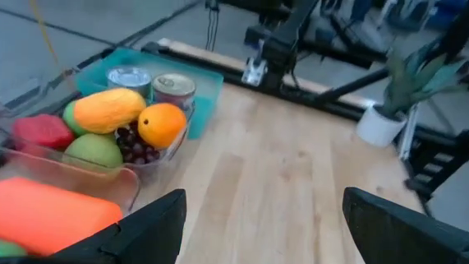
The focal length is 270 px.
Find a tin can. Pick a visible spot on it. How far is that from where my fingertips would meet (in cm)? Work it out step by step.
Where the fingertips would meet: pixel (264, 197), depth ≈ 11.0 cm
Tin can: pixel (129, 77), depth ≈ 52.4 cm
Forward = object depth - fingertip depth = 52.4 - 11.0 = 41.4 cm
Right of the fingertips ≈ -23.0 cm
Down from the fingertips ≈ -16.4 cm
Distance = √(forward² + right² + down²) = √(41.4² + (-23.0)² + (-16.4)²) = 50.1 cm
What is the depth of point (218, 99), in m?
0.66
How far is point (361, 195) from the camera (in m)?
0.09
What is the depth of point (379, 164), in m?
0.61
